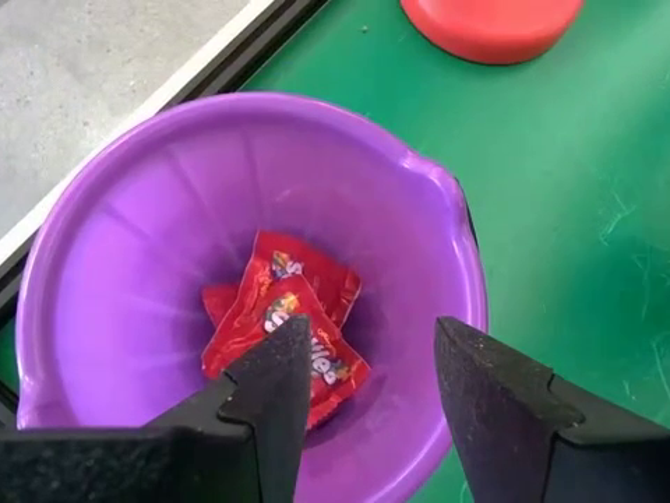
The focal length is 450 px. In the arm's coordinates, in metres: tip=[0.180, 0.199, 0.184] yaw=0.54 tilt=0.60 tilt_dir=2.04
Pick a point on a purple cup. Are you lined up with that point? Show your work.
Purple cup: pixel (243, 162)
Spot straight below the gripper: (342, 355)
Offset right in the picture ≈ -0.048 m
Offset up in the picture ≈ 0.083 m
Picture right, in the arm's axes = (cos(yaw), sin(yaw)) = (cos(0.54), sin(0.54)) = (0.858, 0.514)
Picture up, in the arm's axes = (-sin(yaw), cos(yaw)) = (-0.514, 0.858)
Move = offset right × picture right + offset up × picture up = -0.048 × (0.858, 0.514) + 0.083 × (-0.514, 0.858) = (-0.084, 0.047) m
Goal = tip + move = (0.180, 0.199) + (-0.084, 0.047) = (0.096, 0.246) m
Length of the move = √((-0.084)² + 0.047²) = 0.096 m
Lined up (within 0.02 m)? 0.096 ≥ 0.02, so no
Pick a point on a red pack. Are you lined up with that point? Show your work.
Red pack: pixel (339, 370)
Spot straight below the gripper: (342, 355)
Offset right in the picture ≈ -0.001 m
Offset up in the picture ≈ -0.008 m
Picture right, in the arm's axes = (cos(yaw), sin(yaw)) = (cos(0.54), sin(0.54)) = (0.858, 0.514)
Picture up, in the arm's axes = (-sin(yaw), cos(yaw)) = (-0.514, 0.858)
Move = offset right × picture right + offset up × picture up = -0.001 × (0.858, 0.514) + (-0.008) × (-0.514, 0.858) = (0.003, -0.007) m
Goal = tip + move = (0.180, 0.199) + (0.003, -0.007) = (0.183, 0.192) m
Length of the move = √(0.003² + (-0.007)²) = 0.008 m
Lined up (within 0.02 m)? 0.008 < 0.02, so yes
